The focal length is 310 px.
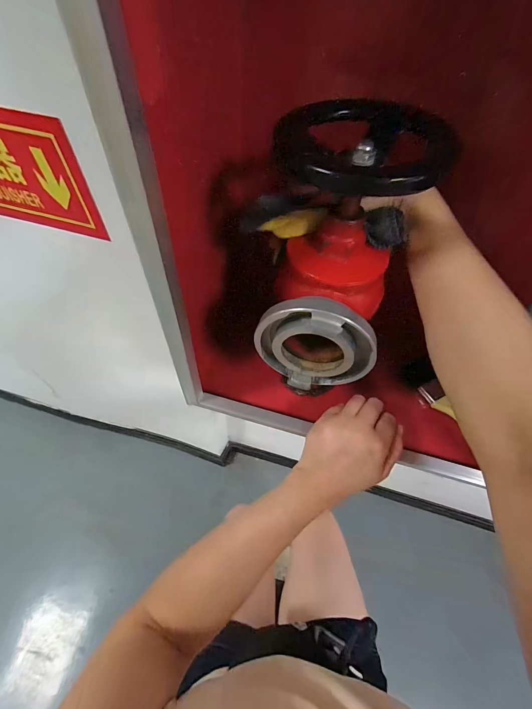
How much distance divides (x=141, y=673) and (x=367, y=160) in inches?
17.29

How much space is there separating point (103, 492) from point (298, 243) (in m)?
1.19

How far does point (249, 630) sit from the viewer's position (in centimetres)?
50.2

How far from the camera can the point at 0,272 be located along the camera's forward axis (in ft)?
2.55

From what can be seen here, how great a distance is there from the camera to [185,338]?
26.5 centimetres

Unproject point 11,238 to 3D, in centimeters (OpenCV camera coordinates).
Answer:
(-64.7, -29.5, 77.7)

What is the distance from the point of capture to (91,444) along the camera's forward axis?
1.09 metres

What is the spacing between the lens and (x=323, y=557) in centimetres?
61.4

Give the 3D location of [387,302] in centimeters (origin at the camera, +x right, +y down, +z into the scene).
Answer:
(17.2, -7.4, 43.0)

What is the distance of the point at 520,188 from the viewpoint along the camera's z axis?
0.34 m

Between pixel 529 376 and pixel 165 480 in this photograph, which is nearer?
pixel 529 376

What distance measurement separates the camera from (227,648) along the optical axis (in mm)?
488

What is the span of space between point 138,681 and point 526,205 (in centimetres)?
58.7

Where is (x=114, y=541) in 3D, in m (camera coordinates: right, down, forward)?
(-0.535, 0.659, 1.078)

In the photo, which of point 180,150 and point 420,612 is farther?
point 420,612

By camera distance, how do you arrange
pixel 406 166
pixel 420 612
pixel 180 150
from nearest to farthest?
1. pixel 406 166
2. pixel 180 150
3. pixel 420 612

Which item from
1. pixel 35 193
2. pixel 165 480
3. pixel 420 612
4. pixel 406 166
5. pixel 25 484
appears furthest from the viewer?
pixel 165 480

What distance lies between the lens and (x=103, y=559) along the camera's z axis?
104.3 cm

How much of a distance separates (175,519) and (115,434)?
40.5 centimetres

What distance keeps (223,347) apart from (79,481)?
38.63 inches

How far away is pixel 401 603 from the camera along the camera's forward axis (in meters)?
0.48

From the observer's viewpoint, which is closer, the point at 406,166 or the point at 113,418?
the point at 406,166

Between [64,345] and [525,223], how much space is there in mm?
1139
